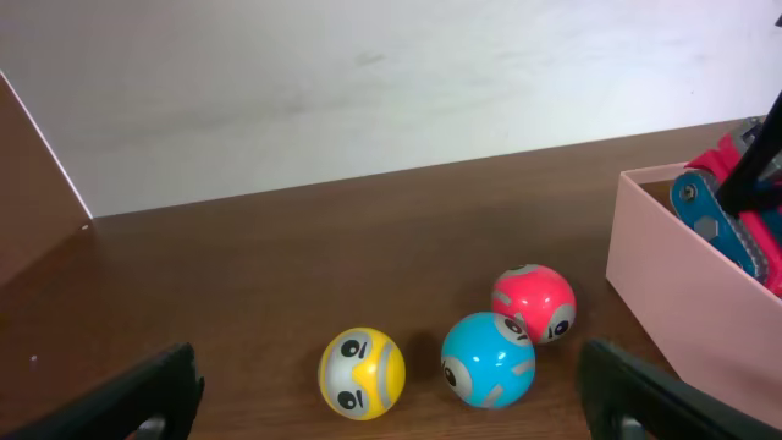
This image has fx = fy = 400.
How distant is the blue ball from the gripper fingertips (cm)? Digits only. 15.6
